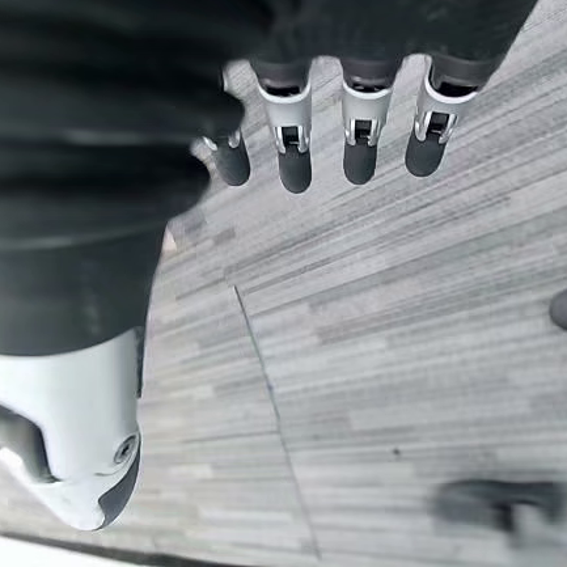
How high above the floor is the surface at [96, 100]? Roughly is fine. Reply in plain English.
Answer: It's 60 cm up.
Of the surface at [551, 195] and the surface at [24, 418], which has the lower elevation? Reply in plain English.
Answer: The surface at [551, 195] is lower.
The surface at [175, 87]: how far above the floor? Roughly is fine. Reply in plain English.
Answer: It's 59 cm up.
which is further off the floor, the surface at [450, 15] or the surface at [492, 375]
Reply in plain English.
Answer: The surface at [450, 15] is higher.
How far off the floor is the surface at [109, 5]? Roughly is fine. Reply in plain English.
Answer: It's 60 cm up.
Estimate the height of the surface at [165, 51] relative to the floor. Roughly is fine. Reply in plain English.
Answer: Its height is 60 cm.
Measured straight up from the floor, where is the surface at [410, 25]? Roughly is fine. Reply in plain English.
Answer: It's 55 cm up.
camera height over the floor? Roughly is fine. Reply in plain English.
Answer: It's 64 cm up.
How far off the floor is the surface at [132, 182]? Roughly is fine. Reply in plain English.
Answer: It's 60 cm up.
